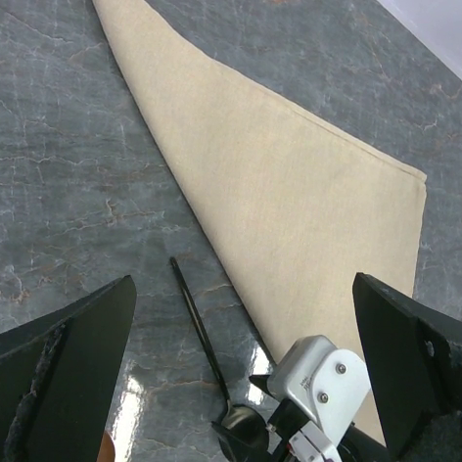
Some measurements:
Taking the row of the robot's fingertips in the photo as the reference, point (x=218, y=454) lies below it.
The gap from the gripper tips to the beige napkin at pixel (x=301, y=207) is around 28.9 cm.
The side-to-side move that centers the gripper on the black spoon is 0.5 cm to the left.
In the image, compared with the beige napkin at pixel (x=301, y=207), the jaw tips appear lower.
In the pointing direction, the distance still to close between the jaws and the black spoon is 1.5 cm.
